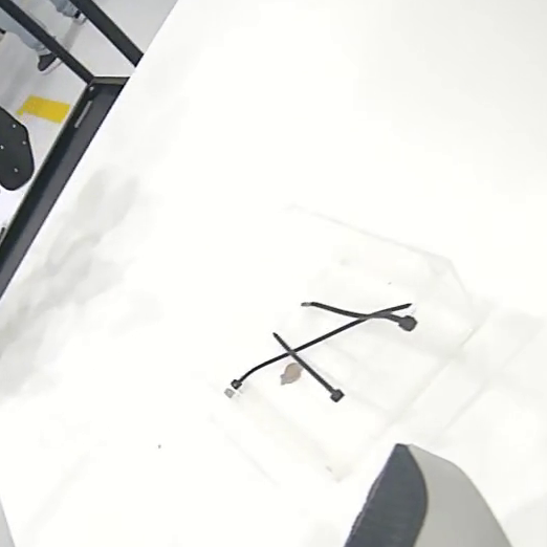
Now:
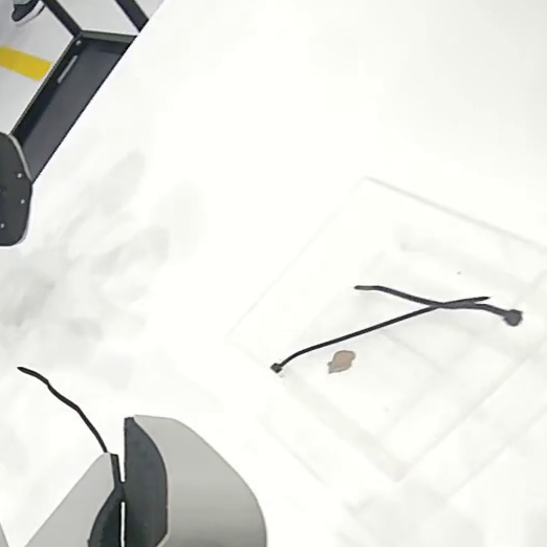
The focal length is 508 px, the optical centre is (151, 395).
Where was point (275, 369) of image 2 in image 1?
[234, 385]
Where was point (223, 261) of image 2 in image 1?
[195, 287]
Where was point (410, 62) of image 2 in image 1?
[351, 88]
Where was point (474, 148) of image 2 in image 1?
[405, 164]
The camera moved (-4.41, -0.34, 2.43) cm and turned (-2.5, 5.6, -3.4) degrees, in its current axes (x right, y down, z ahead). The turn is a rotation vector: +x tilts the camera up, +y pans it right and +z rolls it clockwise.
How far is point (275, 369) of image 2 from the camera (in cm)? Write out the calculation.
In image 1: (234, 385)
Lens distortion: small
Corrected for the turn = (234, 385) rotated by (2.5, -5.6, 3.4) degrees = (185, 366)
Disparity in x = 185 - 275 = -90 px
Pixels from centre = 185 - 151 = 34 px
Depth = (focal length * move right - pixels from centre * move ahead) / disparity = (508 * (-4.41) - 34 * 2.43) / (-90) = (-2240.28 - 82.62) / (-90) = -2322.9 / (-90) = 25.8 cm
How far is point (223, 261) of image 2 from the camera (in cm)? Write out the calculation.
In image 1: (195, 287)
Lens distortion: small
Corrected for the turn = (195, 287) rotated by (2.5, -5.6, 3.4) degrees = (152, 265)
Disparity in x = 152 - 223 = -71 px
Pixels from centre = 152 - 151 = 1 px
Depth = (focal length * move right - pixels from centre * move ahead) / disparity = (508 * (-4.41) - 1 * 2.43) / (-71) = (-2240.28 - 2.43) / (-71) = -2242.71 / (-71) = 31.6 cm
